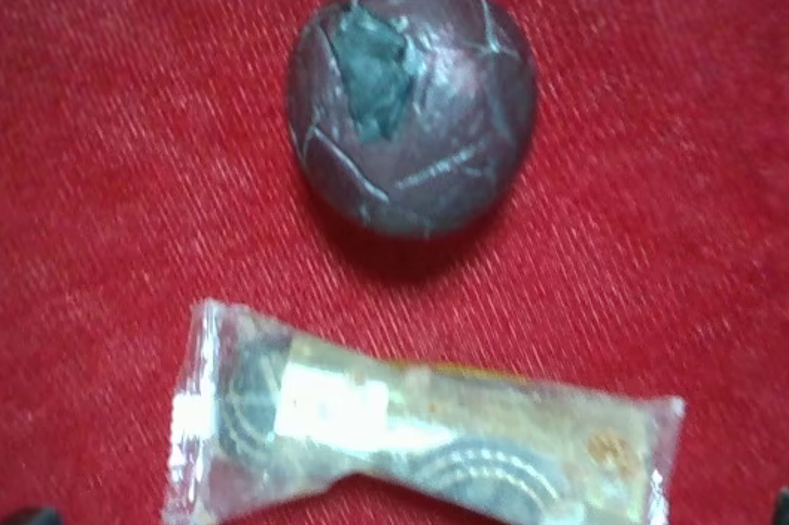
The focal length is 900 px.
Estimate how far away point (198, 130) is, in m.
0.241
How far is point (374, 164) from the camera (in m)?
0.195
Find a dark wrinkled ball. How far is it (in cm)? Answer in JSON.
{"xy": [410, 87], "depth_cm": 18.9}
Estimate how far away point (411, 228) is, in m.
0.204
